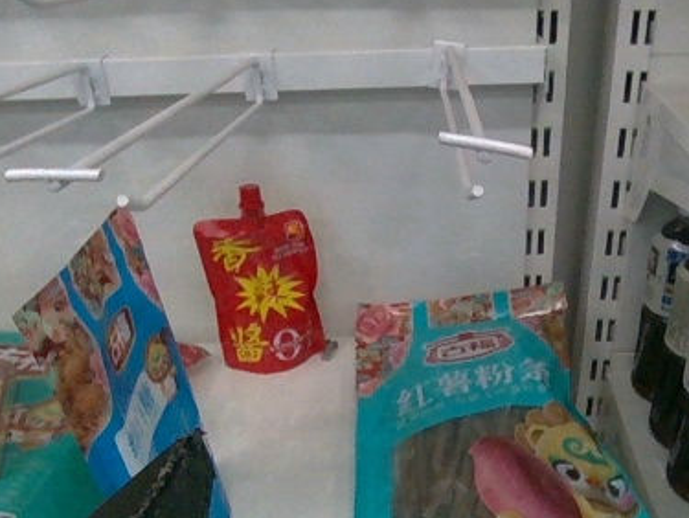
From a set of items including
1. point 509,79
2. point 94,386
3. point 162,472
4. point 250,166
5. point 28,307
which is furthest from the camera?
point 250,166

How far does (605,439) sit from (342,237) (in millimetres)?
336

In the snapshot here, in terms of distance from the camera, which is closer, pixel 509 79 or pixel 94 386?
pixel 94 386

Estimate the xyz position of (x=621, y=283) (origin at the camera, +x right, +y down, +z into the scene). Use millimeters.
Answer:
(270, 24, 698)

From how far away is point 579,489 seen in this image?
461 millimetres

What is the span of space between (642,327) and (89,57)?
0.530 m

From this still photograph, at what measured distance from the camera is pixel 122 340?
1.454 feet

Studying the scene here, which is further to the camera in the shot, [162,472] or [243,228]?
[243,228]

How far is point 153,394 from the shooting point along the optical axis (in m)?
0.465

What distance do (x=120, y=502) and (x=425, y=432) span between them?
0.472 meters

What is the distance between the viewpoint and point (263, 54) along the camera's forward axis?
59.1 cm

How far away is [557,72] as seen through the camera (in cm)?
62.2

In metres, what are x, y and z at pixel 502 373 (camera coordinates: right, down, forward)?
(0.123, 0.090, 0.568)

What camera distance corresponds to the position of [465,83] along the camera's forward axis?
1.900ft

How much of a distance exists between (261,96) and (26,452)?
306 millimetres

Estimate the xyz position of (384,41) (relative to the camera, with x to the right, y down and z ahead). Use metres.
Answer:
(0.033, -0.174, 0.605)

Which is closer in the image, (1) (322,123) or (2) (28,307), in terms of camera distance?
(2) (28,307)

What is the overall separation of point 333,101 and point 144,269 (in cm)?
23.4

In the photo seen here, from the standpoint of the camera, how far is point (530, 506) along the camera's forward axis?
44.6cm

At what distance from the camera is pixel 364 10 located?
1.953 feet

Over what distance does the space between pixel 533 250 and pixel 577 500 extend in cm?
29.4

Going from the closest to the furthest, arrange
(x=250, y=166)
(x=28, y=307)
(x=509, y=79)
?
(x=28, y=307) < (x=509, y=79) < (x=250, y=166)

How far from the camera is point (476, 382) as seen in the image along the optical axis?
56.6 cm
